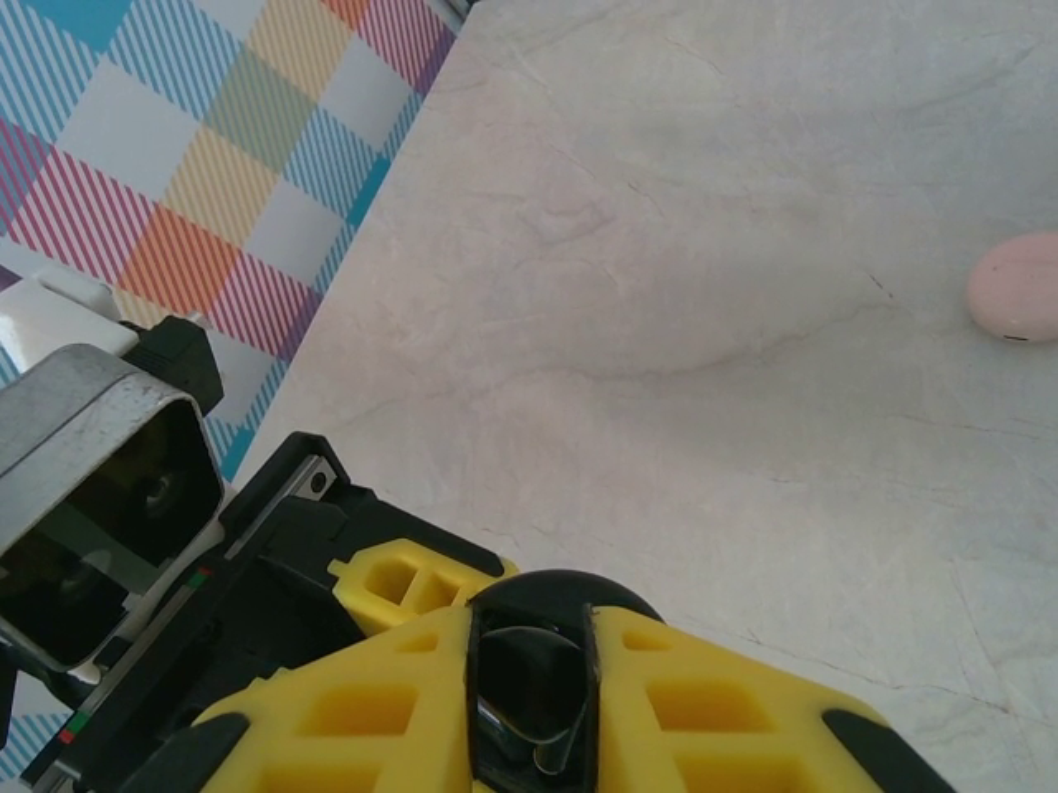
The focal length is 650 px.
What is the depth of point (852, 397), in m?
0.32
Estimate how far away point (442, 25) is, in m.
0.76
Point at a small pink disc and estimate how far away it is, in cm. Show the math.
Location: (1015, 286)
Opposite edges: (1011, 238), (1011, 339)
Size in pixels = 339 - 238 = 101 px
True size ~ 4.6 cm
Depth = focal length * true size / size in pixels = 650 * 4.6 / 101 = 29.6 cm
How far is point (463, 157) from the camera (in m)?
0.61
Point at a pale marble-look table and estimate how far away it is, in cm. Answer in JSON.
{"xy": [695, 250], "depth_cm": 41.4}
